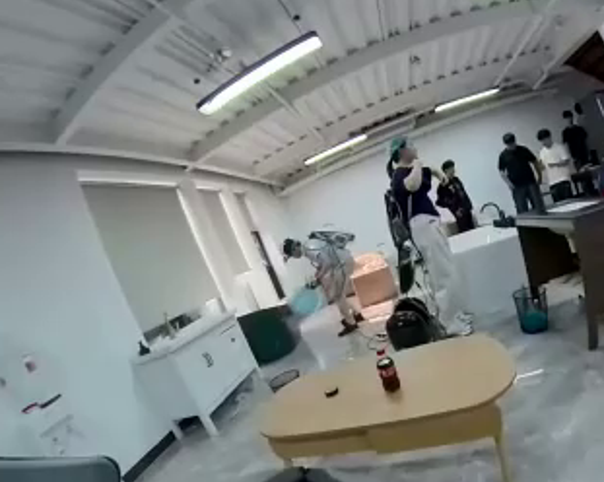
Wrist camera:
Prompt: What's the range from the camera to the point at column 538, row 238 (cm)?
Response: approximately 182.9 cm

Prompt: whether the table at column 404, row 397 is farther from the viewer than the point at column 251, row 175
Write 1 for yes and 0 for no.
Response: 0

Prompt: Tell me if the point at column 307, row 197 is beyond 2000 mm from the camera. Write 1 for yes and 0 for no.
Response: 1

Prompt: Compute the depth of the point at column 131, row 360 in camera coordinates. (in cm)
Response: approximately 212.1 cm

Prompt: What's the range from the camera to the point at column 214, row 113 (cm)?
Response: approximately 351.1 cm

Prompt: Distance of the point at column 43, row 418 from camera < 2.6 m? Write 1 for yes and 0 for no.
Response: 1

